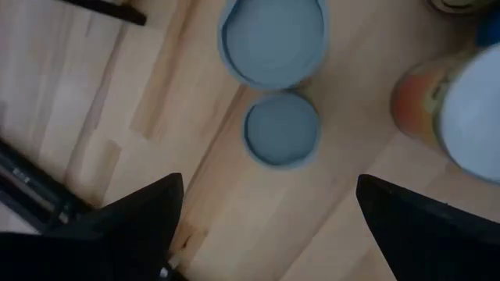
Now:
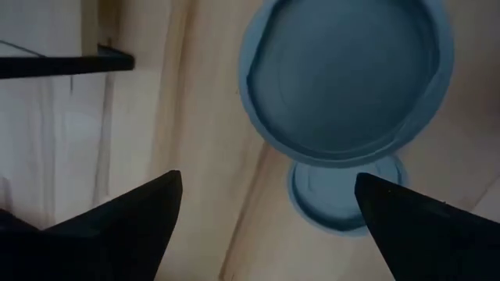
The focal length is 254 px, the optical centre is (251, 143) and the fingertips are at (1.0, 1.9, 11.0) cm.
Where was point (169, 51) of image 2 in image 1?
[175, 18]
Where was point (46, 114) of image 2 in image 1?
[58, 56]
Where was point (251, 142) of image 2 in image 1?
[225, 92]
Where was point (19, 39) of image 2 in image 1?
out of view
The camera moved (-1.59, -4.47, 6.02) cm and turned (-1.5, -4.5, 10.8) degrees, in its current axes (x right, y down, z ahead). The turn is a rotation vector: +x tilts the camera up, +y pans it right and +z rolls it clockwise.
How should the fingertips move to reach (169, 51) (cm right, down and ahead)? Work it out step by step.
In image 1: (175, 18)
Lens distortion: small
With the camera's turn undone = (175, 18) rotated by (1.5, 4.5, -10.8) degrees = (173, 27)
Parallax in y = 27 − 51 = -24 px
Pixels from centre = 27 − 143 = -116 px
Depth = (focal length × move down − pixels from centre × move ahead) ÷ parallax = (254 × (-4.47) − (-116) × 6.02) ÷ (-24) = (-1135.38 − (-698.32)) ÷ (-24) = -437.06 ÷ (-24) = 18.2 cm
Right of the camera = (x − centre x) × depth ÷ focal length = (169 − 251) × 18.2 ÷ 254 = -5.9 cm
Down from the camera = (y − centre y) × depth ÷ focal length = (51 − 143) × 18.2 ÷ 254 = -6.6 cm
From the fingertips = (right, down, depth) − fingertips = (-5.9, -6.6, 18.2) − (1.0, 1.9, 11.0) = (-6.9, -8.5, 7.2) cm
If I closed now, would that point be between the fingertips? no
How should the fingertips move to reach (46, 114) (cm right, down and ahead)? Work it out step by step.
In image 1: (58, 56)
Lens distortion: small
With the camera's turn undone = (58, 56) rotated by (1.5, 4.5, -10.8) degrees = (74, 88)
Parallax in x = 74 − 46 = 28 px
Pixels from centre = 74 − 251 = -177 px
Depth = (focal length × move right − pixels from centre × move ahead) ÷ parallax = (254 × (-1.59) − (-177) × 6.02) ÷ 28 = (-403.86 − (-1065.54)) ÷ 28 = 661.68 ÷ 28 = 23.6 cm
Right of the camera ≈ -19.3 cm
Down from the camera ≈ -2.8 cm
From the fingertips = (right, down, depth) − fingertips = (-19.3, -2.8, 23.6) − (1.0, 1.9, 11.0) = (-20.3, -4.7, 12.6) cm
If I closed now, would that point be between the fingertips? no
